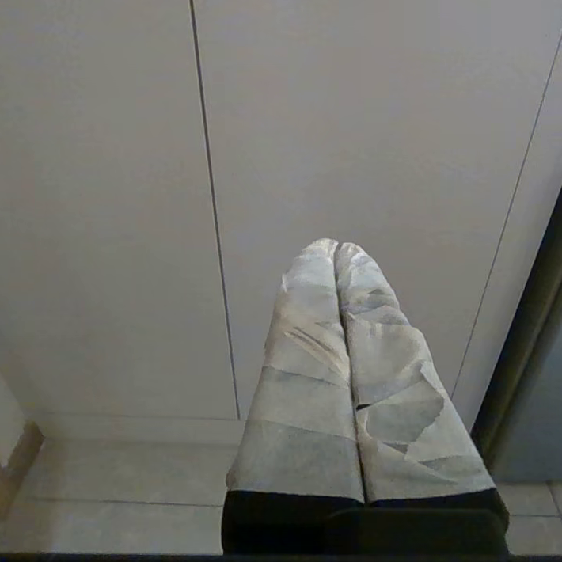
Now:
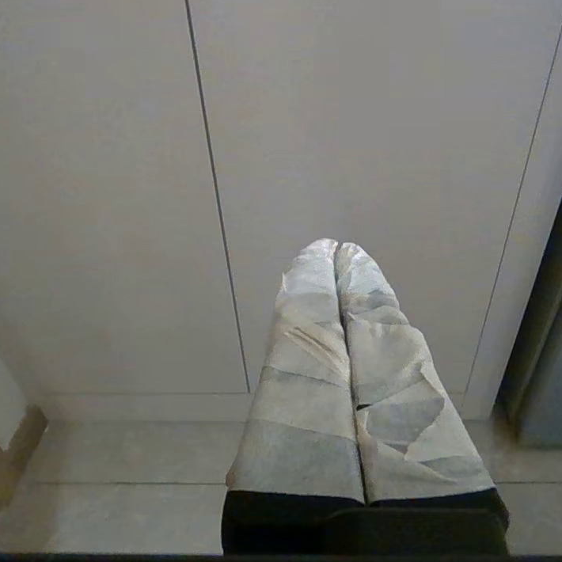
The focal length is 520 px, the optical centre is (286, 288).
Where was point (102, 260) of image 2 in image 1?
[107, 294]
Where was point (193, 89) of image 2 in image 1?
[201, 149]
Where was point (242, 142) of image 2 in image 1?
[244, 196]
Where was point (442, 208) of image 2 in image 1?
[426, 262]
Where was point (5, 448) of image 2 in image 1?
[4, 464]
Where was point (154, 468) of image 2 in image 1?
[146, 487]
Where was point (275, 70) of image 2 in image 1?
[278, 137]
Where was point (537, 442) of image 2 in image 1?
[508, 477]
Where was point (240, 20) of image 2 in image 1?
[247, 93]
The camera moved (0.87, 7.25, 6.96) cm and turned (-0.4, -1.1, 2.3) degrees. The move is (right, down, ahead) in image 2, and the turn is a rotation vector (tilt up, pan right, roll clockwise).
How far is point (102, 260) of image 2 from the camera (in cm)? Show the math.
Match in image 1: (107, 294)
Lens distortion: small
Without the rotation = (107, 294) rotated by (0.4, 1.1, -2.3) degrees = (118, 297)
Parallax in y = 297 − 260 = 37 px
Pixels from centre = 297 − 288 = 9 px
Depth = (focal length × move down − pixels from centre × move ahead) / parallax = (520 × 7.25 − 9 × 6.96) / 37 = (3770 − 62.64) / 37 = 3707.36 / 37 = 100.2 cm
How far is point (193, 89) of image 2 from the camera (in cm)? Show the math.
Match in image 1: (201, 149)
Lens distortion: small
Without the rotation = (201, 149) rotated by (0.4, 1.1, -2.3) degrees = (205, 149)
Parallax in y = 149 − 89 = 60 px
Pixels from centre = 149 − 288 = -139 px
Depth = (focal length × move down − pixels from centre × move ahead) / parallax = (520 × 7.25 − (-139) × 6.96) / 60 = (3770 − (-967.44)) / 60 = 4737.44 / 60 = 79.0 cm
